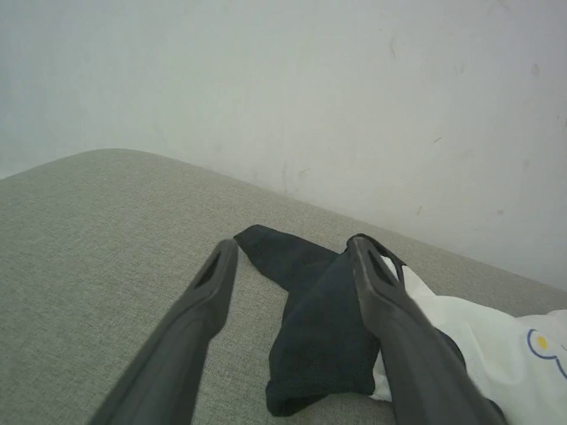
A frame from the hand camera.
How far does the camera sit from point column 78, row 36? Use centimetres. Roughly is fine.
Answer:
57 centimetres
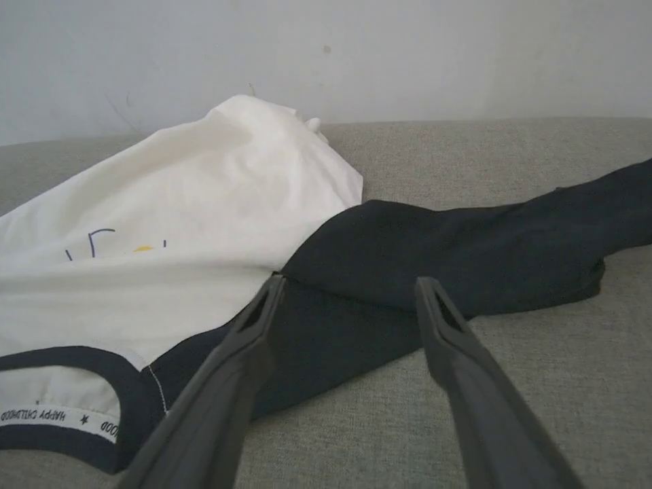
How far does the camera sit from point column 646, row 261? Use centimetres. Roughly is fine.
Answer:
20 centimetres
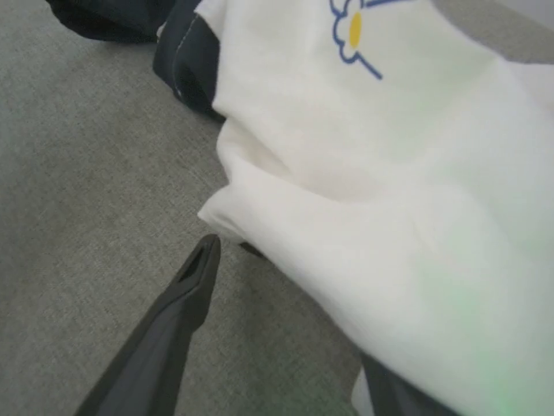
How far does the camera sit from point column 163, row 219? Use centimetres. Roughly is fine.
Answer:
13 centimetres
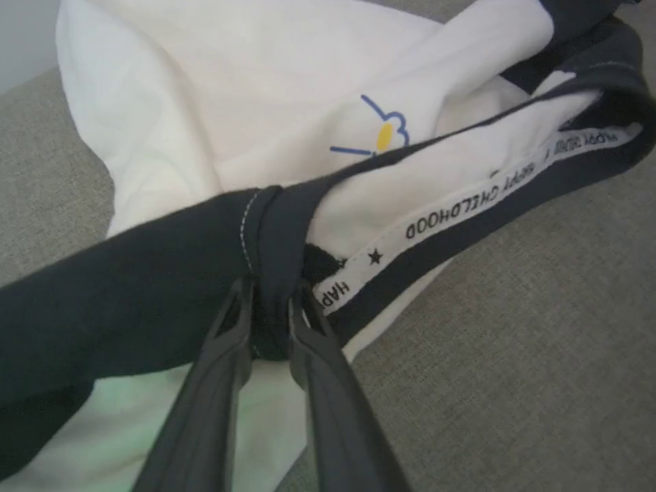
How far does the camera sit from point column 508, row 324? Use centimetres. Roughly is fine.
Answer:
14 centimetres
